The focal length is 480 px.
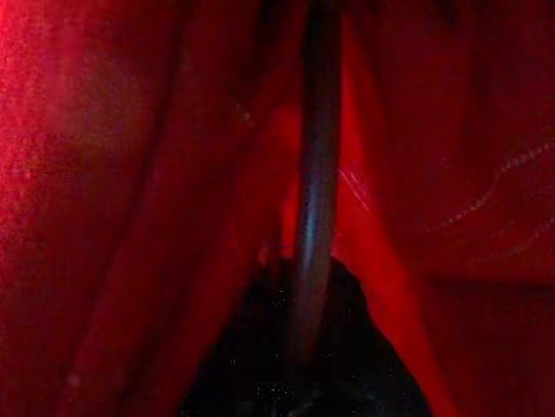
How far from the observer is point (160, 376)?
0.206 feet

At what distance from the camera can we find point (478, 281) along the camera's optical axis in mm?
102

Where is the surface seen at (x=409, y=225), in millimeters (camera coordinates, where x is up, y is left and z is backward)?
(-3, -26, -99)

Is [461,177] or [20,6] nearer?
[20,6]

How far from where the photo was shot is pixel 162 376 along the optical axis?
63mm

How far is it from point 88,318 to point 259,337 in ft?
0.076

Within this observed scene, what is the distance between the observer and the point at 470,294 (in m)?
0.103

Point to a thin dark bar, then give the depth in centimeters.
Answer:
(314, 182), 6.4 centimeters

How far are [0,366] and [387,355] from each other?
0.049 meters

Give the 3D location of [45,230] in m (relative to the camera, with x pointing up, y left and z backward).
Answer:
(-0.003, 0.028, -0.055)

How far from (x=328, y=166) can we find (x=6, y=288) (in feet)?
0.141

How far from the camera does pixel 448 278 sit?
0.103 m

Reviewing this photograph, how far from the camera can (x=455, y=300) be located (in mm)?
104

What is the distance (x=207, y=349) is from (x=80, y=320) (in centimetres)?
1.8

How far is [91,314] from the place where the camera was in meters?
0.058

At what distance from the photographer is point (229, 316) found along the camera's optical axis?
68mm
